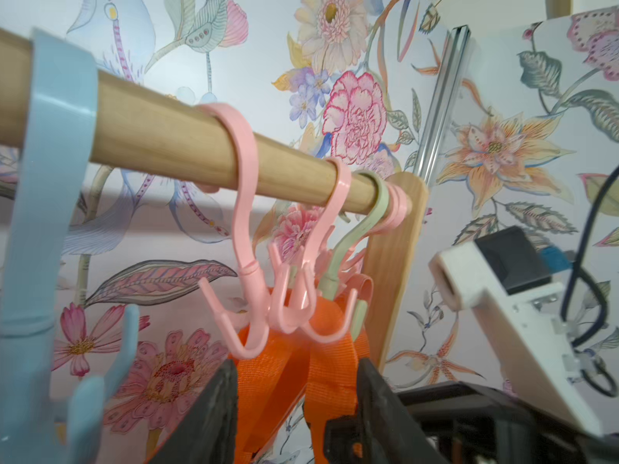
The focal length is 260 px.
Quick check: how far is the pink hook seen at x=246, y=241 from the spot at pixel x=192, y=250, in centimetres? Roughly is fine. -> 21 centimeters
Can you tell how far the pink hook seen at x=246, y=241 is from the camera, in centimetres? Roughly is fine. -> 12 centimeters
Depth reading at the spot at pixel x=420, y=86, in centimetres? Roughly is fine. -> 55 centimeters
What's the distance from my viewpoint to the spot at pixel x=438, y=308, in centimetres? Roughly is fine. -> 60 centimeters
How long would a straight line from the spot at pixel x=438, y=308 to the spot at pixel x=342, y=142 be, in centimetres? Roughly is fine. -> 41 centimeters
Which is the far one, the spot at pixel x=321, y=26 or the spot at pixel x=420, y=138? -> The spot at pixel x=420, y=138
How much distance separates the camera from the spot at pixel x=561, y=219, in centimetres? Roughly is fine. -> 47 centimeters
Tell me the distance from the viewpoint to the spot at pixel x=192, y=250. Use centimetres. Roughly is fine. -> 31 centimeters
